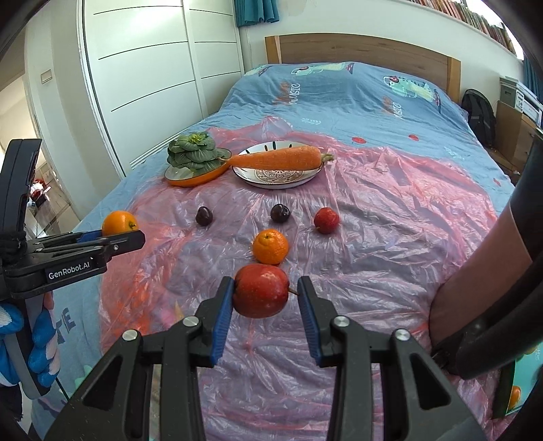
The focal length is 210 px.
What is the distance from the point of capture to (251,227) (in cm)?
30.5

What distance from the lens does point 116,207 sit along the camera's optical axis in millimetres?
422

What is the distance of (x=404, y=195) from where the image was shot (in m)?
0.303

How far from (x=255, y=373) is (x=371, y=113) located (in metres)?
0.956

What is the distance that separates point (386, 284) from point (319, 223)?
12.0cm

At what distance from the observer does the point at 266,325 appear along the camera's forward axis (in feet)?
0.660

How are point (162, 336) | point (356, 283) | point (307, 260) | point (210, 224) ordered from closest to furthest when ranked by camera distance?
1. point (162, 336)
2. point (356, 283)
3. point (307, 260)
4. point (210, 224)

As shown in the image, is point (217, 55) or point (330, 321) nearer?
point (330, 321)

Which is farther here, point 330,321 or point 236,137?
point 236,137

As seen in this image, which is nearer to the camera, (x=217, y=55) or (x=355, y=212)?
(x=355, y=212)

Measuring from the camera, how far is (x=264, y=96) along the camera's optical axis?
945 millimetres

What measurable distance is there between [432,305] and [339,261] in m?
0.139

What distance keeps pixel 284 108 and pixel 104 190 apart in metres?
1.131

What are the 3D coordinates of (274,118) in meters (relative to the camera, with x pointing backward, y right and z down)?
(-0.529, 0.025, -0.305)

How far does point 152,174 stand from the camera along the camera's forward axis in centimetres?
49.1

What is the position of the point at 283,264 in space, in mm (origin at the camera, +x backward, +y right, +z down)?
(-253, 23, 45)

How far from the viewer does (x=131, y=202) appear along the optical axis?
0.403m

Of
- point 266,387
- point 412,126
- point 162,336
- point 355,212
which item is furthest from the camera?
point 412,126

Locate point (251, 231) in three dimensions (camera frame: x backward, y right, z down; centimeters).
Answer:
(-30.2, -1.9, 0.5)

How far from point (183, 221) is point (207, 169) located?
165 mm

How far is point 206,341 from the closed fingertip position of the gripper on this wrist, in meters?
0.067

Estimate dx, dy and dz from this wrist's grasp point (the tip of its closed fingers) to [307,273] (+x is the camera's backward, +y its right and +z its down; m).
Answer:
(-0.109, 0.049, 0.018)

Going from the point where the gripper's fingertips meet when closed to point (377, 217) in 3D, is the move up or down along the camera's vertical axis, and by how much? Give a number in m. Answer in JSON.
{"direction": "up", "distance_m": 0.052}

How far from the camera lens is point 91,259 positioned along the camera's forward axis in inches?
4.00

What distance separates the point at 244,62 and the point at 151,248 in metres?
1.878

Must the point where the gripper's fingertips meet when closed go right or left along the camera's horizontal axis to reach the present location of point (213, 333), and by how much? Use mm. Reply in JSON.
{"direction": "left", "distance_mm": 20}

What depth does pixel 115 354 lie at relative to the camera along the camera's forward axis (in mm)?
48
